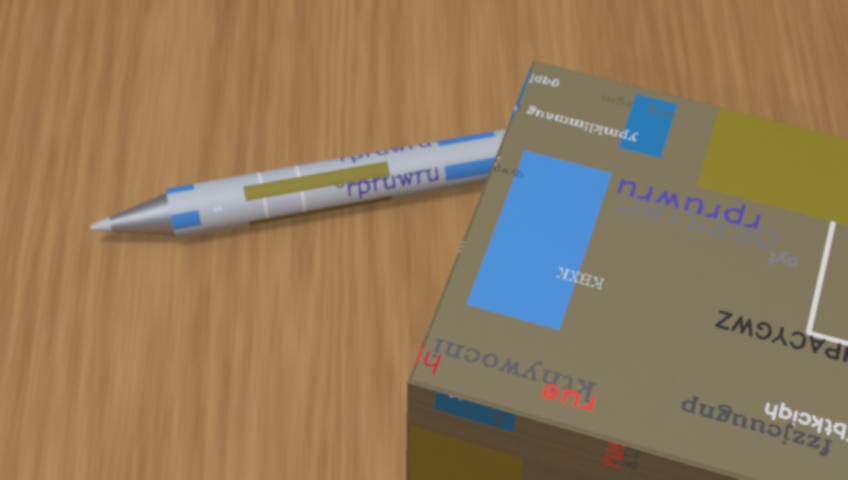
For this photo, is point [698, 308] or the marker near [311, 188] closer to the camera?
point [698, 308]
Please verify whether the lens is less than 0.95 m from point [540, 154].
Yep
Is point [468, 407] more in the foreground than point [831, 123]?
Yep
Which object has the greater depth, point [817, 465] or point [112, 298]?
point [112, 298]
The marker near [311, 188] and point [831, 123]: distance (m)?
0.153
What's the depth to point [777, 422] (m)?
0.341
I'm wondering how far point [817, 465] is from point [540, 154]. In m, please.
0.098
